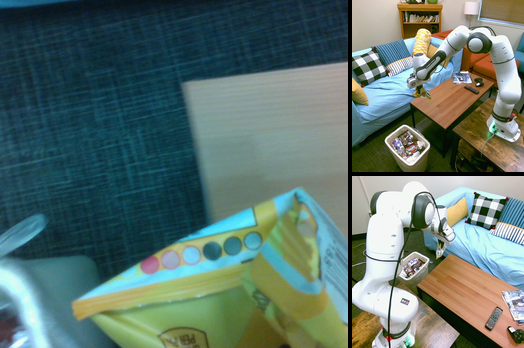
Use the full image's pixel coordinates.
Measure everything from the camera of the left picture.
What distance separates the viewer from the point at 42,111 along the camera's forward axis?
0.44 meters

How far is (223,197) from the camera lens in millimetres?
300

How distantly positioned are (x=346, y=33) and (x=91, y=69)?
23.5cm

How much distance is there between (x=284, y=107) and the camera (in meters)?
0.30

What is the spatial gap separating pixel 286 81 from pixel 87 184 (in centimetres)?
20.6

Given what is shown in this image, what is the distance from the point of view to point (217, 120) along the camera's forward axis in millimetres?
304

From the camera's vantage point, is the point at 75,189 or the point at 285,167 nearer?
the point at 285,167

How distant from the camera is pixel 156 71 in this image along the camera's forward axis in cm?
44.4

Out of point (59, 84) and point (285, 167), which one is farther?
point (59, 84)

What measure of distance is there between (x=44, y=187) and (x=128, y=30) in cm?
16.2

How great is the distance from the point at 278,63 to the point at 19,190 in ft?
0.85

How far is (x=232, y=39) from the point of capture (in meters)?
0.45

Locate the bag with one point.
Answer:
(241,310)

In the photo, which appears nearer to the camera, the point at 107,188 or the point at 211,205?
the point at 211,205

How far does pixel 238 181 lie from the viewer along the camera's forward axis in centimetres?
30.0

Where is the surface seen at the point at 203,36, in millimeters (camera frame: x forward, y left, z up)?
(447, -28, 126)

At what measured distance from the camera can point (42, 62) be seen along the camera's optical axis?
17.55 inches

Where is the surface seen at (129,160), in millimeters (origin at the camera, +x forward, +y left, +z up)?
(435, 40, 13)
